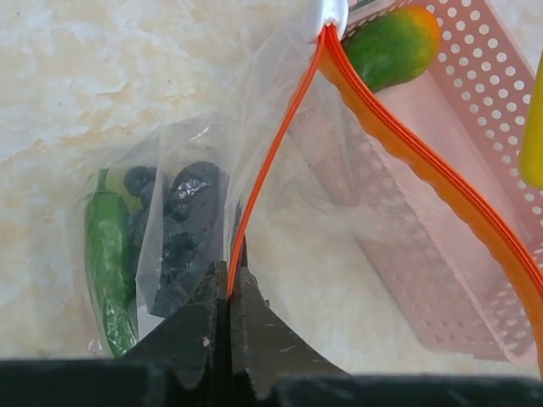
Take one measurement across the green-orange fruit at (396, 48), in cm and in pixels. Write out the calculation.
True size ≈ 6.0 cm
Edges: (381, 17), (412, 79)
Apparent size = √((412 - 381)² + (79 - 17)²) = 69 px
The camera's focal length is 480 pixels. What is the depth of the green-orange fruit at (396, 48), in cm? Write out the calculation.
Depth = focal length × true size / apparent size = 480 × 6.0 / 69 = 41.7 cm
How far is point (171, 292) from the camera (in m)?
0.241
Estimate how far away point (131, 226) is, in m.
0.267
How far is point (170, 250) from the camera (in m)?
0.252
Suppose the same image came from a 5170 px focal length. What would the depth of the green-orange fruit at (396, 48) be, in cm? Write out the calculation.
Depth = focal length × true size / apparent size = 5170 × 6.0 / 69 = 449.6 cm
